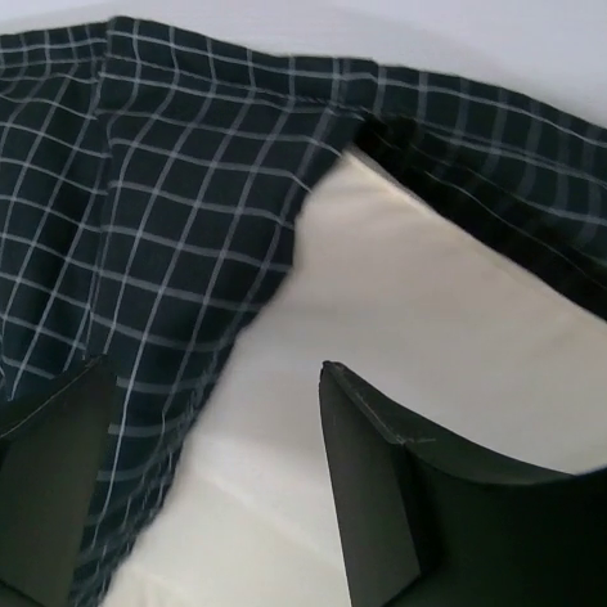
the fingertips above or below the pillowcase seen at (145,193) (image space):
below
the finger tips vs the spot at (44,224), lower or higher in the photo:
lower
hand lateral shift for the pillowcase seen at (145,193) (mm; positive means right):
-27
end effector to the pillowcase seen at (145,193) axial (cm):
6
